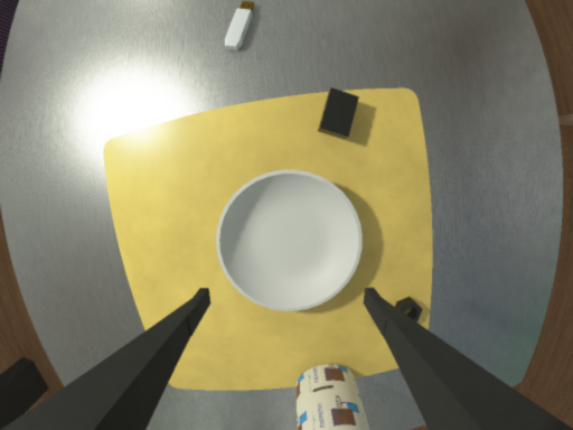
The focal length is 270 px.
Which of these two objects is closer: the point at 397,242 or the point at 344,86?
the point at 344,86

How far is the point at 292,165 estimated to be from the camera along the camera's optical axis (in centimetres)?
22.4

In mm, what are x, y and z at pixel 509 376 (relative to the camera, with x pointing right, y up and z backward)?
(368, -266, -269)

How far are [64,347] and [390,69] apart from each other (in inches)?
21.45

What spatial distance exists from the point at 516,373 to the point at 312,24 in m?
0.575

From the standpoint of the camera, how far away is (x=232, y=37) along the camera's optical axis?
196 millimetres

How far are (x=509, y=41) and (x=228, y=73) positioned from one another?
0.340 metres

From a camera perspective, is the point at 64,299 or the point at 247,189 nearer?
the point at 247,189

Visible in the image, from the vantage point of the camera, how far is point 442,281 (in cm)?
24.0

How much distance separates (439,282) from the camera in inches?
9.47

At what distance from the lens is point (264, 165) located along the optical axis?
224mm

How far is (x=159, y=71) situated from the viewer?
8.28 inches

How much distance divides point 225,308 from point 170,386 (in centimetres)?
15.4

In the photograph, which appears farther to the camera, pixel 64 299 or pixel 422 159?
pixel 64 299

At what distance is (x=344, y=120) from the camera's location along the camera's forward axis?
0.199 metres

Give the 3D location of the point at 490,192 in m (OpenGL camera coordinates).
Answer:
(0.218, 0.025, -0.226)

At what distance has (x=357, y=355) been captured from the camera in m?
0.253
